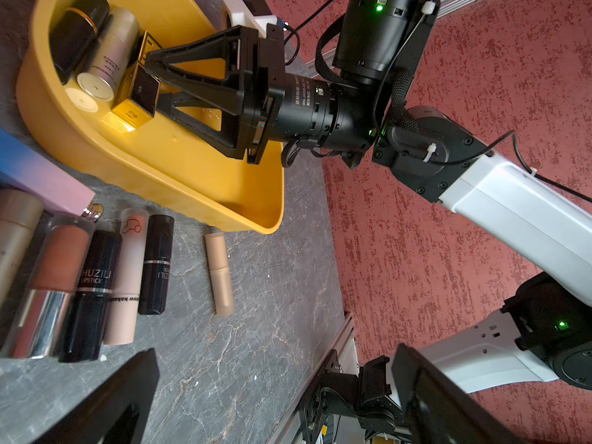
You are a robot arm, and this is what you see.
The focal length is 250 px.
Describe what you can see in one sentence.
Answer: A black gripper on a black-and-white robot arm reaches into a yellow container holding cosmetics, while more lipstick-like tubes lie on a grey surface beside it and a second arm is visible nearby.
How much distance separates the camera from the point at (518, 145) in centimetres?
Answer: 63.8cm
How far is the blue-and-pink carton located at (0, 154) located from the point at (7, 112) in centimetres?
Answer: 3.9cm
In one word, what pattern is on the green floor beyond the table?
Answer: Mottled (though the floor is reddish-pink, not green).
Report the point-to-point distance between the point located at (133, 110) and the point at (454, 261). Measure in centimetres.
Answer: 75.9cm
between the tan lipstick located at (219, 273) and the point located at (133, 110) which is further from camera
Answer: the tan lipstick
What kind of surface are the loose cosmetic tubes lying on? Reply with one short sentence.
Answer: They are lying on a grey, marble-patterned surface.
